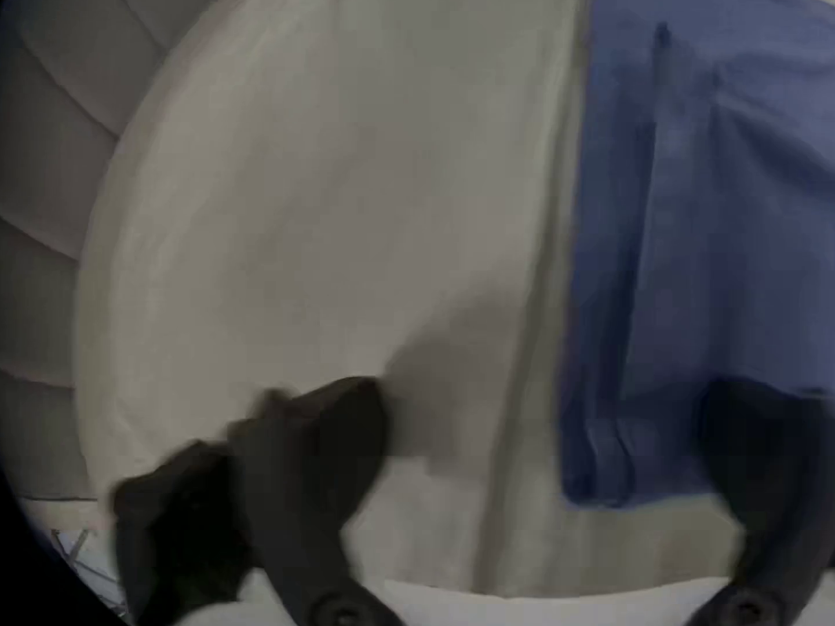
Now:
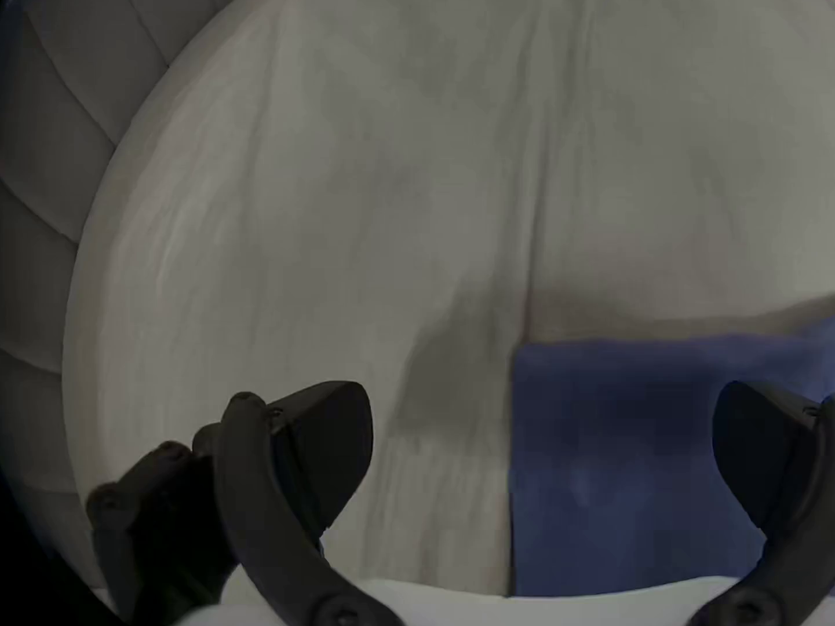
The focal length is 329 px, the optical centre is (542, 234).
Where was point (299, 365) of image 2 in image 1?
[376, 87]
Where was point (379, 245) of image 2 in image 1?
[463, 10]
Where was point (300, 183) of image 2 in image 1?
out of view
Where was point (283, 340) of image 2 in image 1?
[362, 76]
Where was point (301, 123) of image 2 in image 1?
out of view
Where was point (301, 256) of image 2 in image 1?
[389, 27]
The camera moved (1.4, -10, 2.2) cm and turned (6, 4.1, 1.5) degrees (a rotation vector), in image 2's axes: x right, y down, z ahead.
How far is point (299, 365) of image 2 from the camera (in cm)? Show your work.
Same point in image 1: (376, 87)
Lens distortion: too large to triangulate
Depth ~ 10.0 cm
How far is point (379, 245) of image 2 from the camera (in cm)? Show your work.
Same point in image 1: (463, 10)
Lens distortion: too large to triangulate
Depth ~ 12.3 cm
